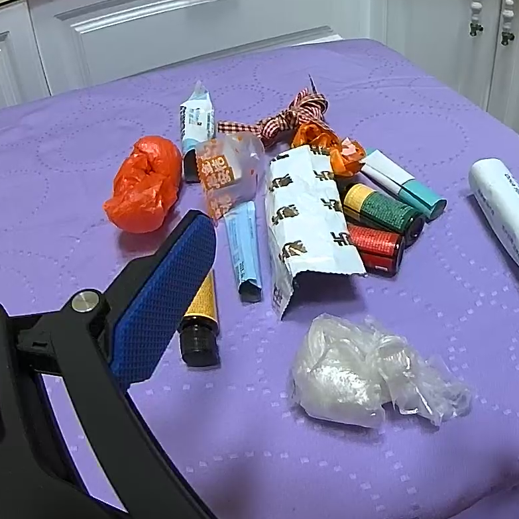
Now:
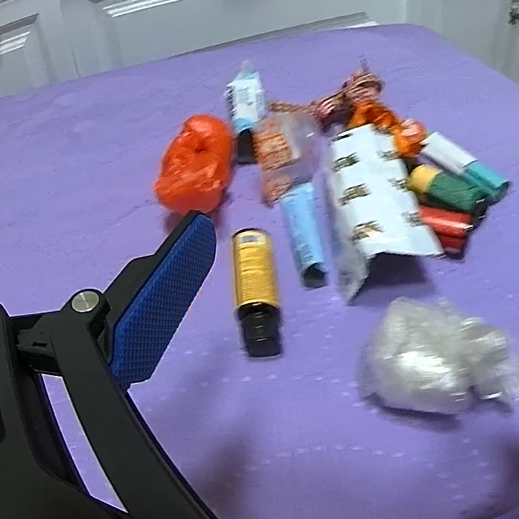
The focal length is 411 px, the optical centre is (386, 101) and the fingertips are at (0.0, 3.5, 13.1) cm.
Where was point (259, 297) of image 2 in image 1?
[197, 311]
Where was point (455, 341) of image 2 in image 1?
[372, 358]
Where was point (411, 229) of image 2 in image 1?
[337, 248]
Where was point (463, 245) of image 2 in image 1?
[395, 263]
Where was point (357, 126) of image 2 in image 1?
[297, 146]
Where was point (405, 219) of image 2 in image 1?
[334, 238]
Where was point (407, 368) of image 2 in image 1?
[325, 382]
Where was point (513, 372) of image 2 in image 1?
[435, 389]
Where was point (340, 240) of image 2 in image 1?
[273, 258]
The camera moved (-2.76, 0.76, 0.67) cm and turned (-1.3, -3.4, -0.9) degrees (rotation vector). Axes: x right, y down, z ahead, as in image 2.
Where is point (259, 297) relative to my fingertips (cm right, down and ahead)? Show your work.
Same point in image 1: (197, 311)
Lens distortion: too large to triangulate
Depth ~ 17.4 cm
Right of the camera ~ -6.1 cm
Down from the camera ~ 9.4 cm
Offset = (right, down, depth) - fingertips = (-6.1, 9.4, 17.4) - (0.0, 3.5, 13.1) = (-6.1, 5.9, 4.3) cm
Would the fingertips close on that exact spot? no
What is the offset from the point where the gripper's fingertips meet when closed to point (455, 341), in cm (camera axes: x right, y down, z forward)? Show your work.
Same point in image 1: (372, 358)
Lens distortion: too large to triangulate
Depth ~ 14.6 cm
Right of the camera ~ 2.9 cm
Down from the camera ~ 9.9 cm
Offset = (right, down, depth) - fingertips = (2.9, 9.9, 14.6) - (0.0, 3.5, 13.1) = (2.9, 6.4, 1.5) cm
Would the fingertips close on that exact spot? no
